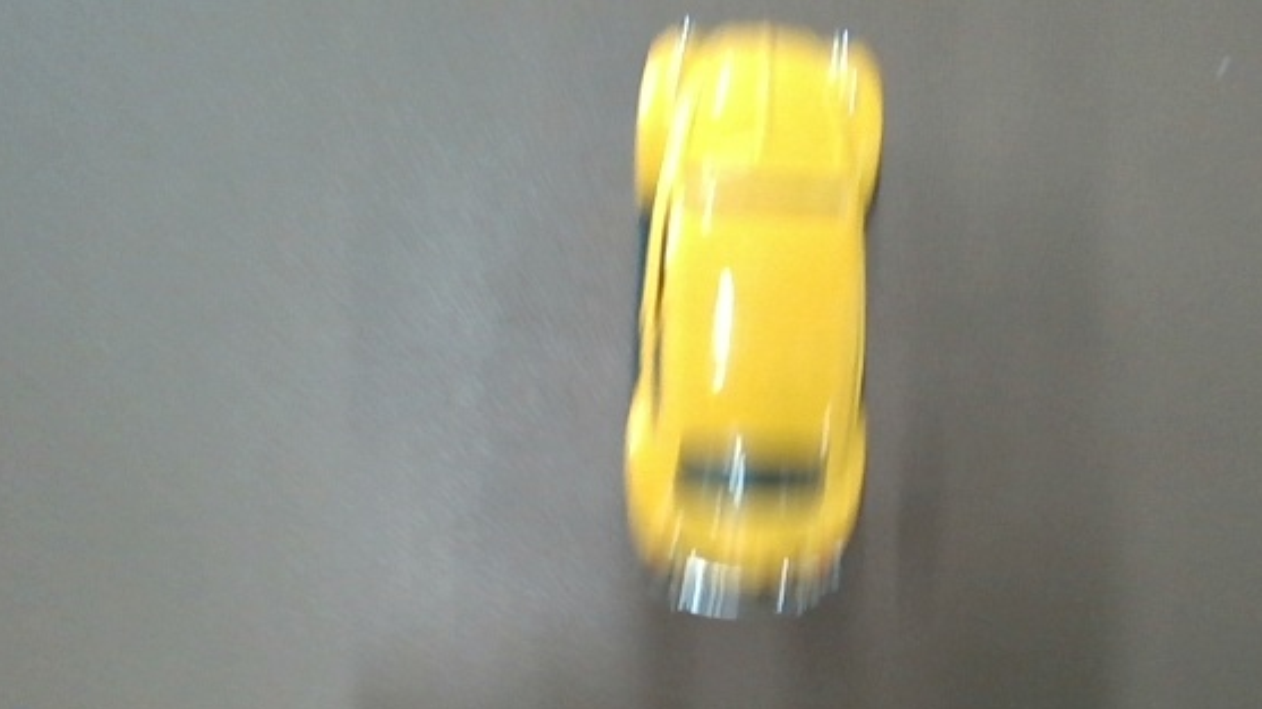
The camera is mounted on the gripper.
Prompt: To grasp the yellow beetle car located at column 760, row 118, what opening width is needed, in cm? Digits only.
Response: 3.9

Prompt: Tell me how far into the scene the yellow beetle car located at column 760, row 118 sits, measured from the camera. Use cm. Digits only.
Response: 14.7

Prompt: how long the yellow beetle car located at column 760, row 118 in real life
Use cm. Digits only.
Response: 12.4

